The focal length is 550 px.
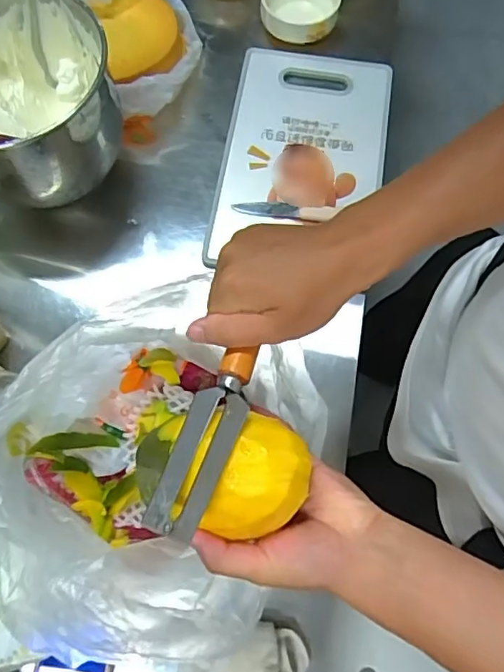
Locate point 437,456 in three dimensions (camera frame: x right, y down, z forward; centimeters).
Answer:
(16.4, 10.5, 51.0)

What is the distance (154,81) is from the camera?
2.319 feet

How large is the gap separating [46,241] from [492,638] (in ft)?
2.316

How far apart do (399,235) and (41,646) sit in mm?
419

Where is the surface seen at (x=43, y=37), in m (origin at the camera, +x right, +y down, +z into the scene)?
(-0.269, -0.385, 0.653)

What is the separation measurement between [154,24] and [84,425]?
1.960 ft

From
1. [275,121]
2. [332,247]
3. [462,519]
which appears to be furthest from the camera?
[275,121]

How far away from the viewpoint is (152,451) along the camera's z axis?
1.276ft

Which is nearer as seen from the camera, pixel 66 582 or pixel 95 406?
pixel 66 582

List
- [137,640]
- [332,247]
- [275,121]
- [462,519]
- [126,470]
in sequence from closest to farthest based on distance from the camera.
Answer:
[332,247] → [137,640] → [462,519] → [126,470] → [275,121]

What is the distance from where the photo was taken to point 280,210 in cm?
73.3

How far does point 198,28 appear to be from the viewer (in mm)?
811

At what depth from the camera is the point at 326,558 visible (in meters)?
0.375

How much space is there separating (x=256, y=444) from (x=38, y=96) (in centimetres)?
60.6

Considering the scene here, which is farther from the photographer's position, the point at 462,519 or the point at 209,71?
the point at 209,71

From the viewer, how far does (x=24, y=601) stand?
456mm

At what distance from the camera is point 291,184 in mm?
738

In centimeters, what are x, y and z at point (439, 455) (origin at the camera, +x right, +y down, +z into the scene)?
(16.6, 10.4, 50.8)

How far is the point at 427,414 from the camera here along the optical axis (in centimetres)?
53.1

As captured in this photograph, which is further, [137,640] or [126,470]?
[126,470]

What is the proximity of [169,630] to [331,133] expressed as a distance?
641 mm

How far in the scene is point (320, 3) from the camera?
814mm

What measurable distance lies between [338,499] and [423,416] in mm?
183
